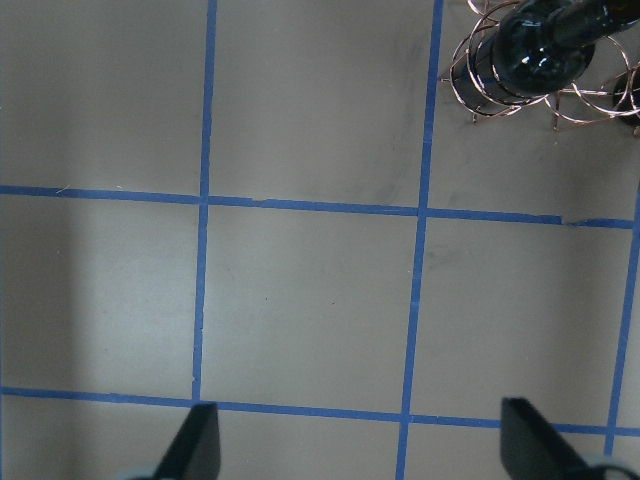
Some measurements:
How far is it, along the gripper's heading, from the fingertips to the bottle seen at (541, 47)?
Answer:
Around 17.8 cm
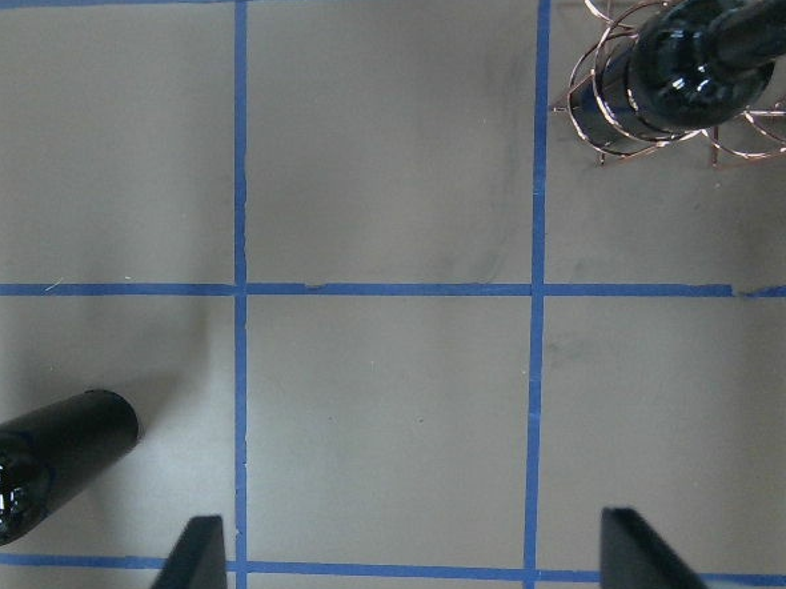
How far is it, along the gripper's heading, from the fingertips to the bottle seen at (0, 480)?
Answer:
Around 20.4 cm
